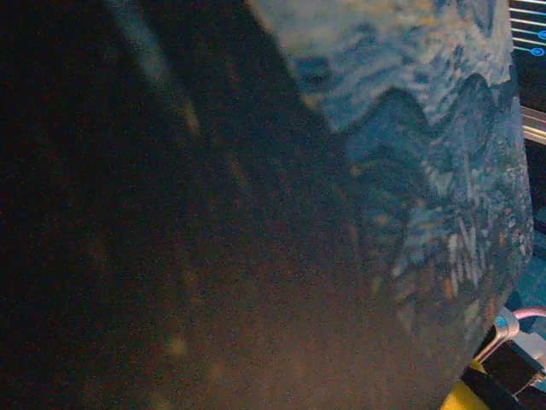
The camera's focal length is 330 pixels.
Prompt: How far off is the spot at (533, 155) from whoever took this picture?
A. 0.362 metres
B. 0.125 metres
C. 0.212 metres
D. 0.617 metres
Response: D

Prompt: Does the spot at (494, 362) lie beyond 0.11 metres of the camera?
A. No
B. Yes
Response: B

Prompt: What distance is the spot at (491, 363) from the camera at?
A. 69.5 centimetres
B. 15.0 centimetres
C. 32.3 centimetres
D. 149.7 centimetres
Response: B

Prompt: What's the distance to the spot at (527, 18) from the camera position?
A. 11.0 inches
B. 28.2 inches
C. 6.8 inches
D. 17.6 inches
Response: D

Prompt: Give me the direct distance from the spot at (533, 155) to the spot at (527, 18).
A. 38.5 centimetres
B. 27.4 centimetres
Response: B

